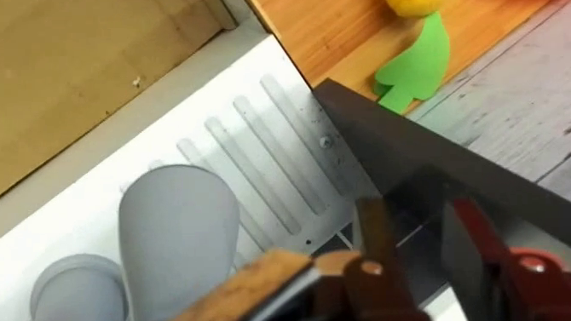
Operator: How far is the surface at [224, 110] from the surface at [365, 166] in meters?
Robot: 0.083
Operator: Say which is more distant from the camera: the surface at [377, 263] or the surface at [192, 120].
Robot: surface at [192, 120]
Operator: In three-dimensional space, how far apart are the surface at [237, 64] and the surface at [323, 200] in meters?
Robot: 0.091
